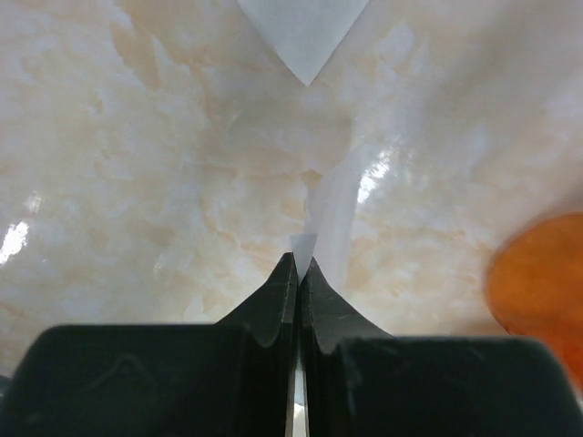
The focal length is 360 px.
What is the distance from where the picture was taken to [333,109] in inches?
6.61

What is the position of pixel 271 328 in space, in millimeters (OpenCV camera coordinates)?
(-5, 23, 75)

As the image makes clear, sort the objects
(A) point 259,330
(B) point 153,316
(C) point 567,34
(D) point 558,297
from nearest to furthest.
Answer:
1. (A) point 259,330
2. (C) point 567,34
3. (D) point 558,297
4. (B) point 153,316

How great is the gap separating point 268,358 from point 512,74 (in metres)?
0.178

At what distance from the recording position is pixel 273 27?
149 mm

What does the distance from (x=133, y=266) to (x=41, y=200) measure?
0.058 m

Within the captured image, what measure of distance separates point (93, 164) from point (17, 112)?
3.8cm

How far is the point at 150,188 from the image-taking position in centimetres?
18.4

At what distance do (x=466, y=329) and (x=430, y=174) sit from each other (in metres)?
0.123

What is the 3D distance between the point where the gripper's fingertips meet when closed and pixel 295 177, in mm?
53

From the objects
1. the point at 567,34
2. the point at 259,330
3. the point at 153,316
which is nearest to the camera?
the point at 259,330

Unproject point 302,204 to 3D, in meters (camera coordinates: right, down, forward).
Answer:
(0.004, -0.008, 0.191)

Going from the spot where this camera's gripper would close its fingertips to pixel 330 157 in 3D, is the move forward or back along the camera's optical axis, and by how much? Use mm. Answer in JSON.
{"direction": "forward", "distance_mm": 30}

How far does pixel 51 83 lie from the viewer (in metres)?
0.158

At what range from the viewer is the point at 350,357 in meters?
0.032

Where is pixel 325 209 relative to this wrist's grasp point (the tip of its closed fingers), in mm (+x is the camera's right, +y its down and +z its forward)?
(15, -24, 42)

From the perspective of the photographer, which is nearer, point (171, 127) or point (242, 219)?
point (171, 127)

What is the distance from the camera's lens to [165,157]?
0.579ft

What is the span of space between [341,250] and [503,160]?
9.8cm

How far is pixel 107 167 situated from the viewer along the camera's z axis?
17.8 cm

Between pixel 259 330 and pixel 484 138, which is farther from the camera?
pixel 484 138

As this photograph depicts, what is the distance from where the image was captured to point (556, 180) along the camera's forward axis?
0.190 m

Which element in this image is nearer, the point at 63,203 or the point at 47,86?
the point at 47,86

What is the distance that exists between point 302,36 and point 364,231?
105 millimetres

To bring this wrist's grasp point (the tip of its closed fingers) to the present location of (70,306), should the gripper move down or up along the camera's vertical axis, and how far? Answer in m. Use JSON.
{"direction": "down", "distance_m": 0.036}

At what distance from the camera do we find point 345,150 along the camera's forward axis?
0.584 feet

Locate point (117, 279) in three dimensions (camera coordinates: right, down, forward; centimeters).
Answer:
(-10.8, 3.7, 21.3)
